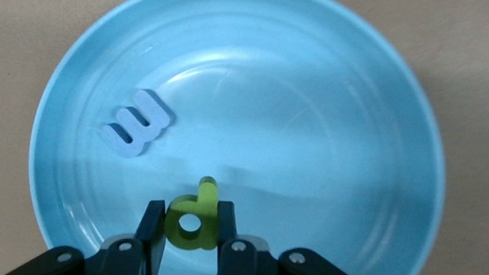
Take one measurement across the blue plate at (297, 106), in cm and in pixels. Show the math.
Actual size ≈ 18.7 cm
Edges: (43, 96), (443, 158)
Apparent size = √((443 − 43)² + (158 − 96)²) = 405 px
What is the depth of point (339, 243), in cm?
18.1
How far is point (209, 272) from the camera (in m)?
0.20
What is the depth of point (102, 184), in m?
0.19
